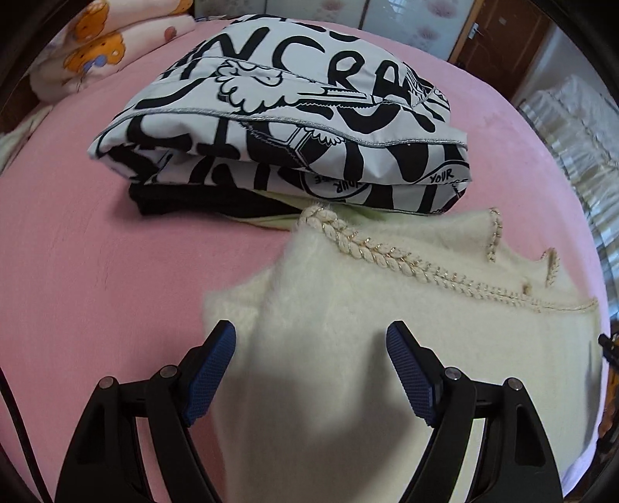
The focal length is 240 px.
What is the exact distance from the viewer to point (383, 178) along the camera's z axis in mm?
134

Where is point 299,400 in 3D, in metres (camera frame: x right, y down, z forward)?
(-0.004, 0.065, 0.099)

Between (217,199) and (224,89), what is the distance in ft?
0.255

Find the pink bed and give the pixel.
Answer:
(97, 252)

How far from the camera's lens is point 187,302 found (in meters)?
0.144

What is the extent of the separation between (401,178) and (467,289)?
0.283 ft

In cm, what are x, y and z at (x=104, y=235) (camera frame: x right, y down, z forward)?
(-18.1, -2.4, 15.4)

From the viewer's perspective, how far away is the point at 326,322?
11.6 cm

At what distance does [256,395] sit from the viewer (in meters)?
0.098

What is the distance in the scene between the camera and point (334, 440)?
9.3cm

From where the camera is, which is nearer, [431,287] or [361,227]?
[431,287]

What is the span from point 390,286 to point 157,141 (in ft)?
0.528

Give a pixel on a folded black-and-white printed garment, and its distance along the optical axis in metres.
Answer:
[294, 112], 0.121 metres

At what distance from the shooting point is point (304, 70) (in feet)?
0.559

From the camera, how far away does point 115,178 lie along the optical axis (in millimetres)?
179

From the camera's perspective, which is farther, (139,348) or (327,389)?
(139,348)

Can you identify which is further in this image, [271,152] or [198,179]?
[198,179]

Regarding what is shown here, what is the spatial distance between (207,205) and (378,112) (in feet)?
0.467

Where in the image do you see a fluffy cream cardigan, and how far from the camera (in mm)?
(387, 310), 123 mm

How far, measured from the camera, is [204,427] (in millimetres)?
111
